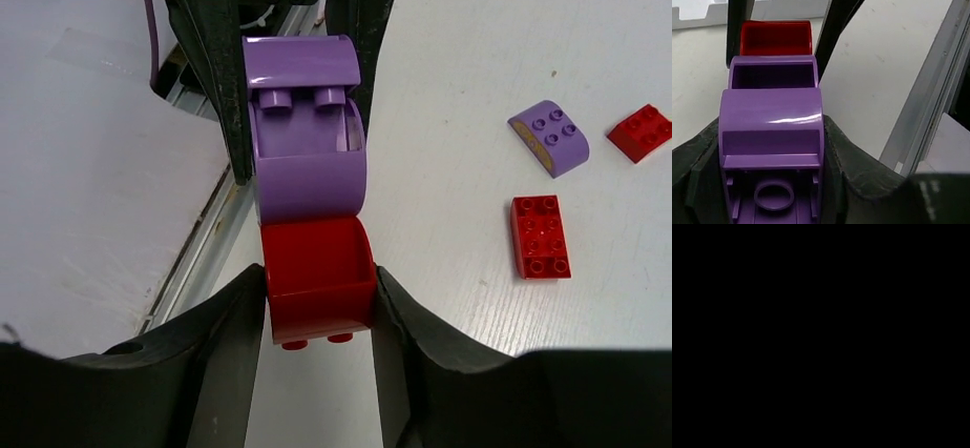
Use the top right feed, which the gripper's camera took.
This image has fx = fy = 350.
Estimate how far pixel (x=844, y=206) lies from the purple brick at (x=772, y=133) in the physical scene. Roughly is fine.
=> Roughly 41 millimetres.
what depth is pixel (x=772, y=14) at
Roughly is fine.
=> Roughly 422 millimetres.
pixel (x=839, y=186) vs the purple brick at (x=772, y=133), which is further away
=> The purple brick at (x=772, y=133).
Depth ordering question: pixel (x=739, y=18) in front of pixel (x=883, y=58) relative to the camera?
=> Yes.
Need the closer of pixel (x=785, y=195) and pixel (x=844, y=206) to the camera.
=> Pixel (x=844, y=206).
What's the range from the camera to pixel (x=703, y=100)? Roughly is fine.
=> Roughly 346 millimetres.
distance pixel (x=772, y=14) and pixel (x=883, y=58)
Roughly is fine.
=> Roughly 169 millimetres.
